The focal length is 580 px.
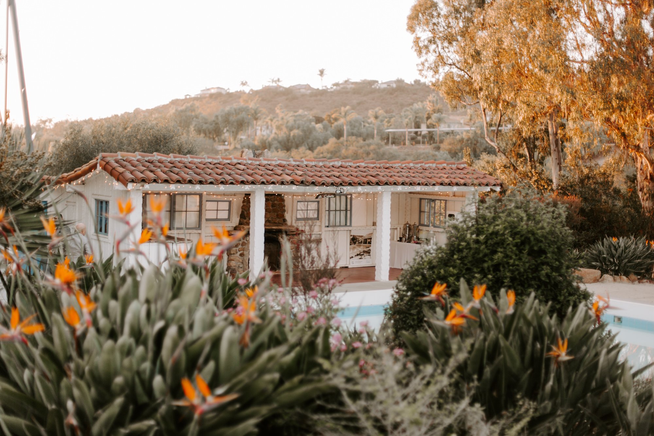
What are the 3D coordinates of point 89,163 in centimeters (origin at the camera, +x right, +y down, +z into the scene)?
(-516, -119, 1269)

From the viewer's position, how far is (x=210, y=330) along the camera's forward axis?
3.08 meters

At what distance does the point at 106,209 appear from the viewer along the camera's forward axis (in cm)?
1366

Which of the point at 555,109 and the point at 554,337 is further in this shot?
the point at 555,109

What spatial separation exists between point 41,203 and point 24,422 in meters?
6.64

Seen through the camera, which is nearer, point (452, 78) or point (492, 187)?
point (492, 187)

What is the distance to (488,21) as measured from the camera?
21.9 m

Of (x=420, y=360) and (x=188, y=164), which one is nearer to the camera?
(x=420, y=360)

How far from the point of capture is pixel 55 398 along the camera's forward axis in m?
3.30

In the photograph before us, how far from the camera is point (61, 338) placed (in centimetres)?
341

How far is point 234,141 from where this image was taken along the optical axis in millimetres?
67500

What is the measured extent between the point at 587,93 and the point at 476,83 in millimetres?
6027

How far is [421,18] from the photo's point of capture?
25.4 m

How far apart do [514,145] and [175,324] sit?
23.7 metres

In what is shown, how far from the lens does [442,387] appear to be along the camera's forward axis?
3912mm

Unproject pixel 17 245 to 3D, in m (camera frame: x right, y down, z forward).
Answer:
(-4.62, 0.41, 8.73)

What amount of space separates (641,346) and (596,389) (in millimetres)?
6346

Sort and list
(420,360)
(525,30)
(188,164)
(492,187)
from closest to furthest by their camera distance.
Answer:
(420,360) → (188,164) → (492,187) → (525,30)

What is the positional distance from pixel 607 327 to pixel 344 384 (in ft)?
29.9

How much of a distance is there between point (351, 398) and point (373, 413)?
0.40 meters

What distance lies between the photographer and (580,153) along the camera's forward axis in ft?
71.5

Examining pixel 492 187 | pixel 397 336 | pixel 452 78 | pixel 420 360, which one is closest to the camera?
pixel 420 360

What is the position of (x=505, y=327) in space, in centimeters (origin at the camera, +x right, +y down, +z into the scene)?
(133, 82, 436)
